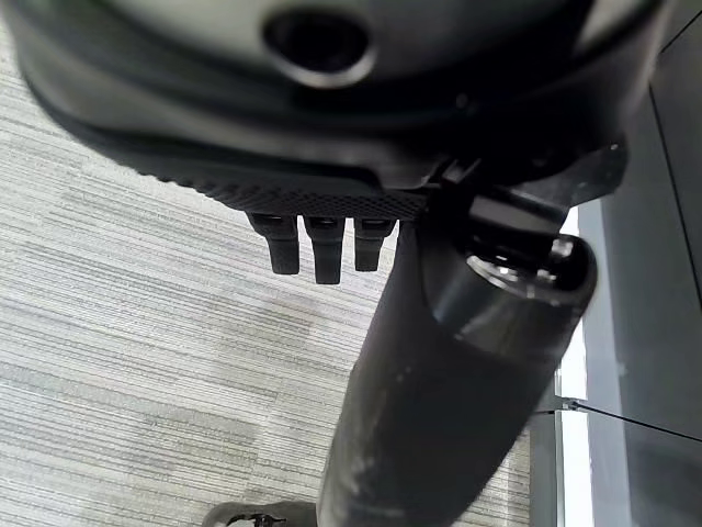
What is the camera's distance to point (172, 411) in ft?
1.667

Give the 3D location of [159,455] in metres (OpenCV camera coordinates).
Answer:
(-0.300, 0.260, 0.485)

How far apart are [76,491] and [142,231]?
395 mm

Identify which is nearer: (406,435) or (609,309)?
(406,435)

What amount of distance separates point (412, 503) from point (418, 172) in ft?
0.252

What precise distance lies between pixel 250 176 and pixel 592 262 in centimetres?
6.8

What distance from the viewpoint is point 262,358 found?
0.566 meters

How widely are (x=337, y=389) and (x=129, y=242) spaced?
0.437 meters

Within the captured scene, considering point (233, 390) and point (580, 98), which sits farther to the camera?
point (233, 390)

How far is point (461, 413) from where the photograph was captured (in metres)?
0.069

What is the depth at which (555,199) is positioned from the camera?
6.3 cm

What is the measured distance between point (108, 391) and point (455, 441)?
599 millimetres

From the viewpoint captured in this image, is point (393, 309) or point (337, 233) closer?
point (393, 309)

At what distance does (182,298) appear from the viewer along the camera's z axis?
56.5 centimetres

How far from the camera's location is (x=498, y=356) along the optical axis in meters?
0.063

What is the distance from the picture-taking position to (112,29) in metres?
0.043

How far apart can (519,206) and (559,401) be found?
2.012ft

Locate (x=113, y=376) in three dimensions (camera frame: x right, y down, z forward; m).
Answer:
(-0.380, 0.151, 0.504)

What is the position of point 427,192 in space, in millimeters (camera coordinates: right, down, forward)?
(12, -17, 68)

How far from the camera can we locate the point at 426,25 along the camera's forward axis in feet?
0.144

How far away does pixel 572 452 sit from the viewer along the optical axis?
0.504m

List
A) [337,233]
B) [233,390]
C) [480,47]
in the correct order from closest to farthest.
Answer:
[480,47]
[337,233]
[233,390]

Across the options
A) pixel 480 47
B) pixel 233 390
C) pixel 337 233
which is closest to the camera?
pixel 480 47
